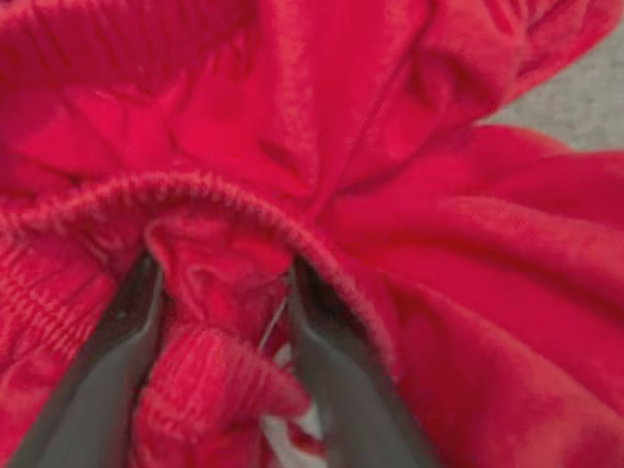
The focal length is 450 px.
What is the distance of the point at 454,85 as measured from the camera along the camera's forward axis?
9.7 centimetres

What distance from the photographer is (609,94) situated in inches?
4.22

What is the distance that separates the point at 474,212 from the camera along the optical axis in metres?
0.096

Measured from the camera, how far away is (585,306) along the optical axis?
0.291 ft

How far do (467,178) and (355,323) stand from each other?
0.040m

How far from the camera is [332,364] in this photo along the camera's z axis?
0.081m

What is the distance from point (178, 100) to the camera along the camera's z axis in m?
0.099

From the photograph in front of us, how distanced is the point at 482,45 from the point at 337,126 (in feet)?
0.096

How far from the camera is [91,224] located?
0.290 feet

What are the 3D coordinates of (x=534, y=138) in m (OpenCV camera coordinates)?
(0.046, -0.020, 0.106)

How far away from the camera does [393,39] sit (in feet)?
0.290

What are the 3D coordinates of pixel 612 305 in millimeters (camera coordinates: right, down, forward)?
(50, 12, 86)

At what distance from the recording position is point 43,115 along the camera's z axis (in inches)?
3.57

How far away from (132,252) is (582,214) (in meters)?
0.090

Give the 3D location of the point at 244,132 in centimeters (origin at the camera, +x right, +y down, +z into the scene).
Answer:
(-1.5, -2.2, 9.8)

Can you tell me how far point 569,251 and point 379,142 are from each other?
3.9 centimetres

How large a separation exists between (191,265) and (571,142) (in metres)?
0.083
